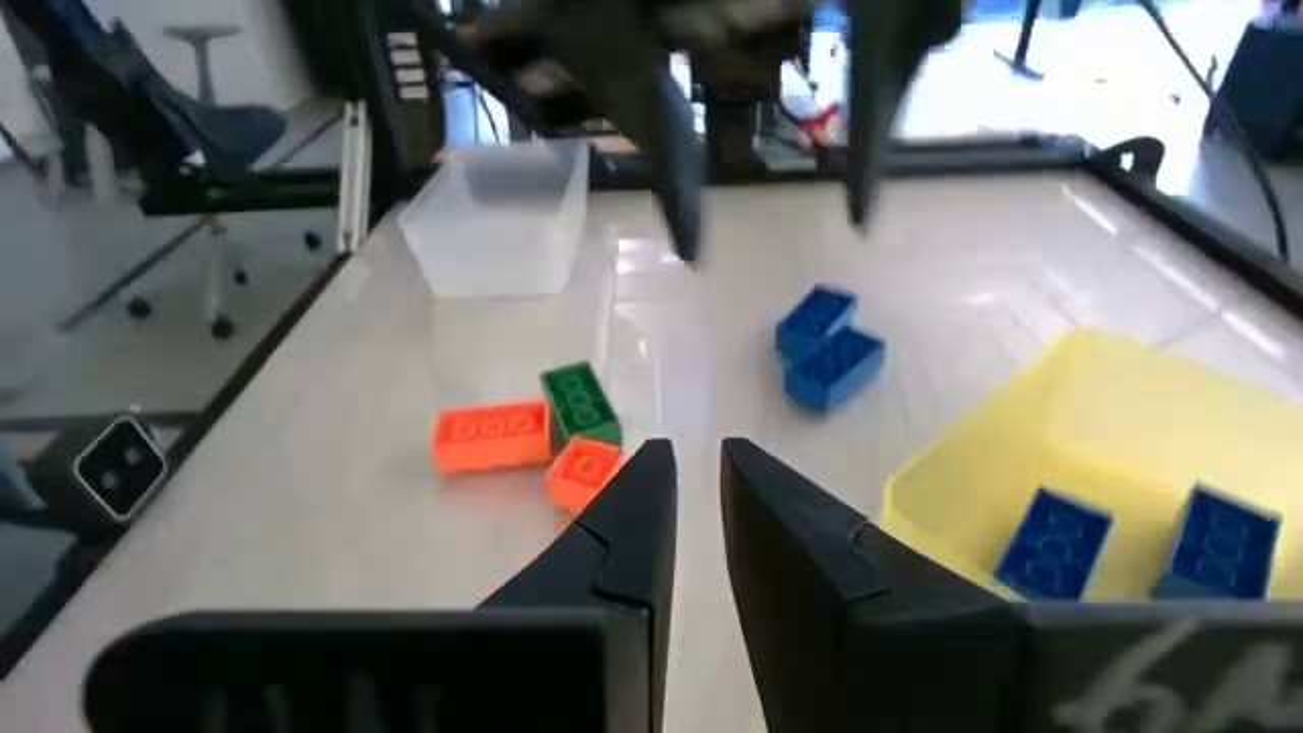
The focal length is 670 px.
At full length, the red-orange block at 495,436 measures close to 6.3 cm.
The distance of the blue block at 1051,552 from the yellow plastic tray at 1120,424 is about 9.7 cm.
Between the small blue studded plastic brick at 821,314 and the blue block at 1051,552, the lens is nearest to the blue block.
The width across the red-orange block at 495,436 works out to 3.7 cm.
